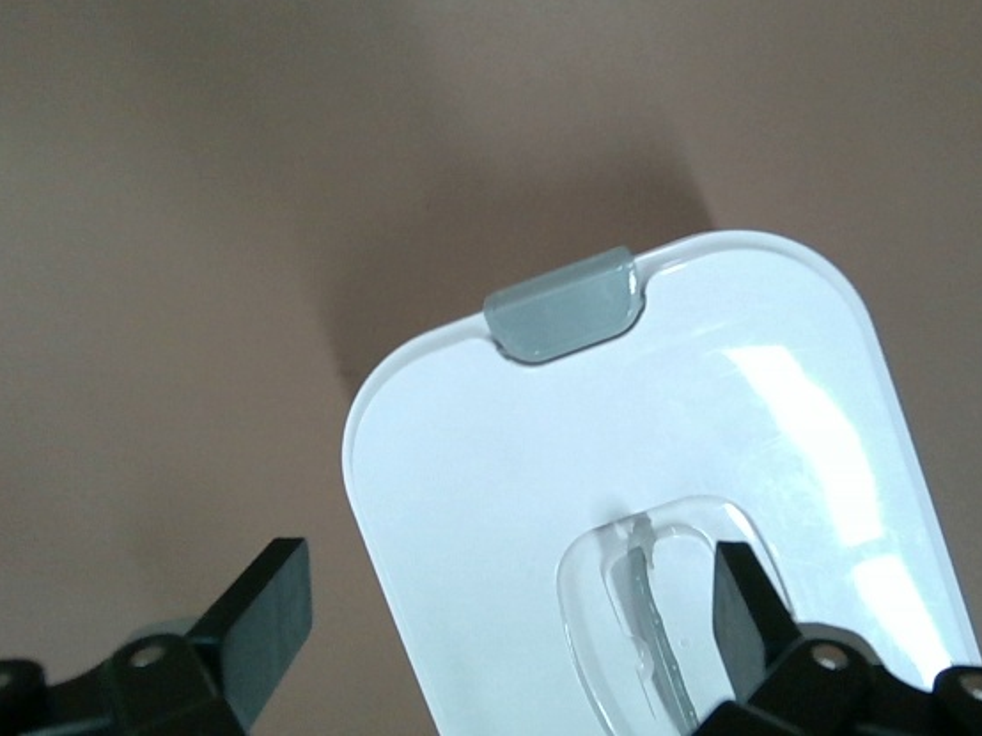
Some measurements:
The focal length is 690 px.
From the fingertips, the distance to the handle at (647, 595) comes to 150 mm.
From the fingertips, the distance to the lid at (497, 470) comes to 127 mm.
